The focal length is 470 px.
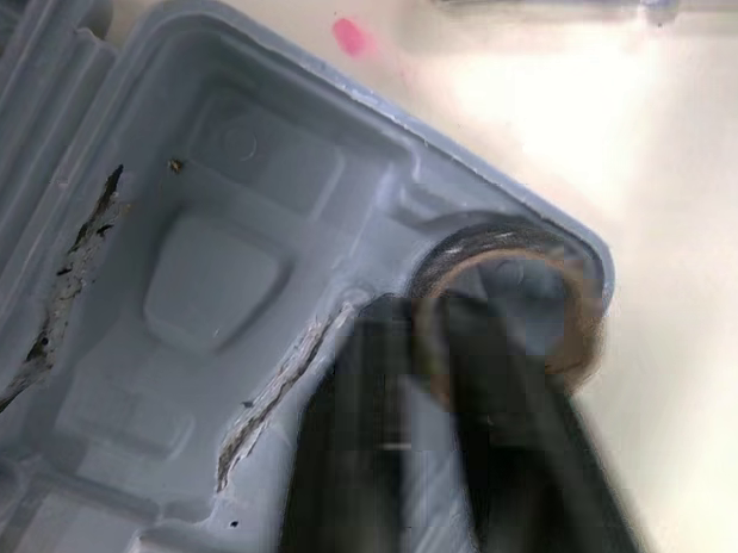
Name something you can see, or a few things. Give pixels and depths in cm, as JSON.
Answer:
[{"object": "brown tape roll", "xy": [582, 310], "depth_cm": 9.8}]

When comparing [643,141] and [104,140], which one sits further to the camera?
[643,141]

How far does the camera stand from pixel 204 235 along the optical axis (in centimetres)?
11.3

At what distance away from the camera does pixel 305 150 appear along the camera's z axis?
0.366 ft

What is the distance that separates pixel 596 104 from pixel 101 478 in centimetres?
16.4

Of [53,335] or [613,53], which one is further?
[613,53]

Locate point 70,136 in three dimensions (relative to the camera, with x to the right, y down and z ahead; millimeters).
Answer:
(-58, -27, 91)

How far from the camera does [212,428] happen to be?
0.399 ft

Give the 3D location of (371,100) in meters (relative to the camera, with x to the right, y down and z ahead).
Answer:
(0.000, -0.036, 0.095)

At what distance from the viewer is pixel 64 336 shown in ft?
0.34

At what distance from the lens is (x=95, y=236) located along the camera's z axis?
3.99 inches

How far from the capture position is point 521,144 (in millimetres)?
124

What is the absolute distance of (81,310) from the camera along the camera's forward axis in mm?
106

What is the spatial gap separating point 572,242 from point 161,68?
0.293 ft

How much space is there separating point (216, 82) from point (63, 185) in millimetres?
37

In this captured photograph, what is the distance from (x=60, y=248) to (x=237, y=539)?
0.09 meters

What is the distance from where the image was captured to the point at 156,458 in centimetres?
12.1
